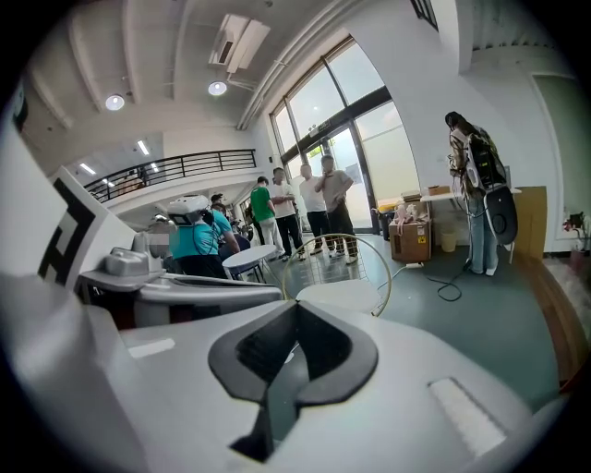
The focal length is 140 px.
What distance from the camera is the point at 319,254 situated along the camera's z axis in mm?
2492

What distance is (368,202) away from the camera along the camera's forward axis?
2.55 metres

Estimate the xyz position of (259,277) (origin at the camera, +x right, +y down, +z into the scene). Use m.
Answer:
(-0.566, 0.679, 2.081)

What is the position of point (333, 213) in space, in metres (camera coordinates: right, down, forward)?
(0.527, -0.284, 1.909)

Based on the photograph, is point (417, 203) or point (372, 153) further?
point (372, 153)

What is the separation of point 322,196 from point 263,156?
349.8 cm

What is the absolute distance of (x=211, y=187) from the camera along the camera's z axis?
12.629 ft

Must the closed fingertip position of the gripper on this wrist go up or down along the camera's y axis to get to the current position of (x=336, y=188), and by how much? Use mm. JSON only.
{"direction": "up", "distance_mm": 658}

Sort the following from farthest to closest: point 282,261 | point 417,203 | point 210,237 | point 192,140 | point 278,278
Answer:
1. point 192,140
2. point 282,261
3. point 278,278
4. point 417,203
5. point 210,237

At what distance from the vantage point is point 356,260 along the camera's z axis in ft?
6.16

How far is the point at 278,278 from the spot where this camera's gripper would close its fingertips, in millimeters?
1975

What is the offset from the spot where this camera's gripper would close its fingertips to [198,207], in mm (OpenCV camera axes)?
(-791, -270, 881)

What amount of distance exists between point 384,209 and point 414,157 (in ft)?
3.09

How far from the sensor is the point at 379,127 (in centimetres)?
196.3

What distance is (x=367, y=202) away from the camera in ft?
8.56

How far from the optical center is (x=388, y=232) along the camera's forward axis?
6.926 feet

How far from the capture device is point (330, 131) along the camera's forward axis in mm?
2656

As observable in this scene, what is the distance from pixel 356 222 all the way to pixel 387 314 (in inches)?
92.83

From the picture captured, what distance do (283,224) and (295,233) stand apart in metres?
0.27

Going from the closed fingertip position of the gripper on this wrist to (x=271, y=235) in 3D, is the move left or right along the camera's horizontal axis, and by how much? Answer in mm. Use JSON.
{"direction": "left", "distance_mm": 459}

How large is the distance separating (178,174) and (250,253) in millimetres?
4418

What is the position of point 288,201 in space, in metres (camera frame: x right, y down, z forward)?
(-0.136, -0.568, 2.414)

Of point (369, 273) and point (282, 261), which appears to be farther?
point (282, 261)

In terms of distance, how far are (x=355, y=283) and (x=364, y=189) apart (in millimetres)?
2470

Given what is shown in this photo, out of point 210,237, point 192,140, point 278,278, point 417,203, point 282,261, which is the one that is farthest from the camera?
point 192,140

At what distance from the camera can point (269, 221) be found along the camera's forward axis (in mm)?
2530

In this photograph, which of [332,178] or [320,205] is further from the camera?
[320,205]
